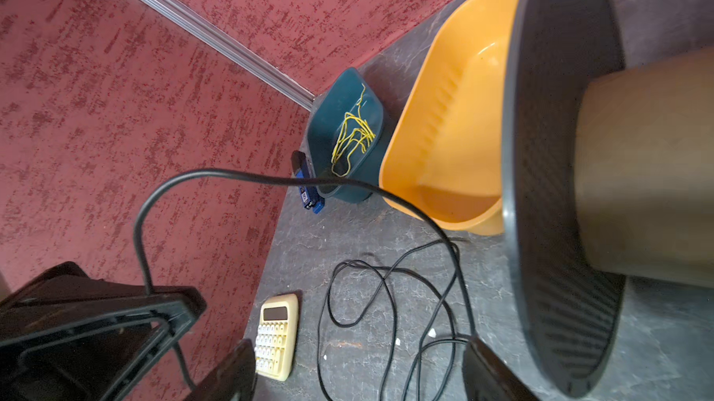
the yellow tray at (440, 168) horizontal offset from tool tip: 11.3 centimeters to the right
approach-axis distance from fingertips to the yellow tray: 26.3 centimeters
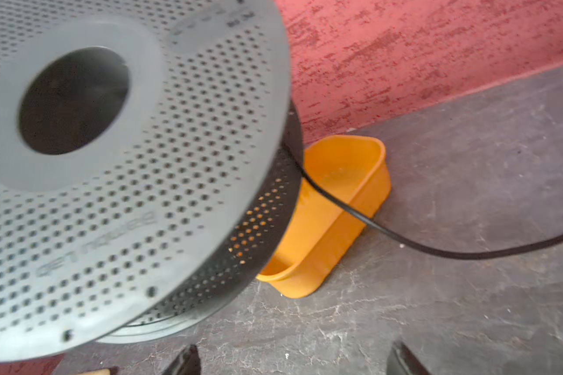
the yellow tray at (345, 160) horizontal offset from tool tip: 9.9 centimeters to the right
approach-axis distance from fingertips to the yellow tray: 40.3 centimeters
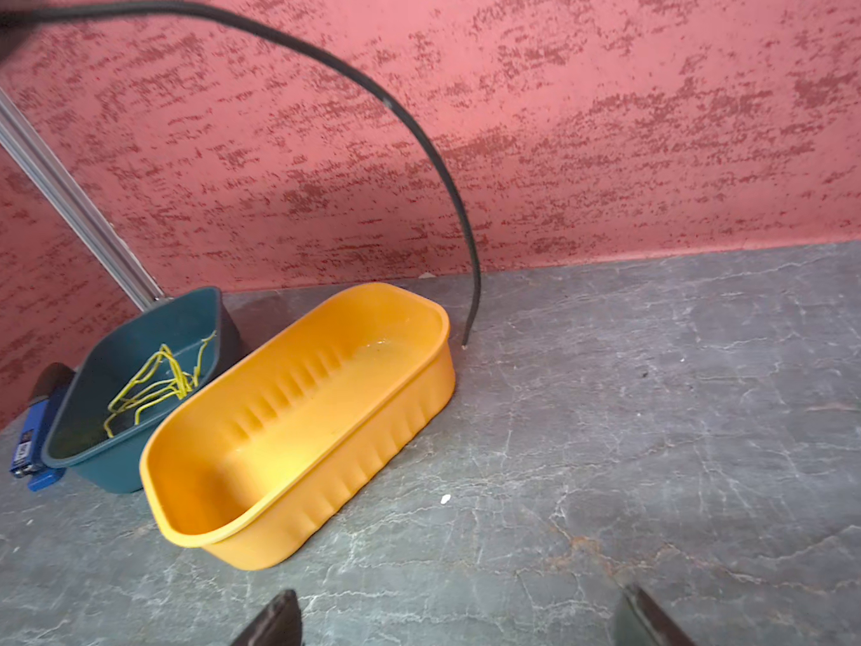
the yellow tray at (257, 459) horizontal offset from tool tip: 17.1 centimeters to the left
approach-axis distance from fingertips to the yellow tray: 25.2 centimeters
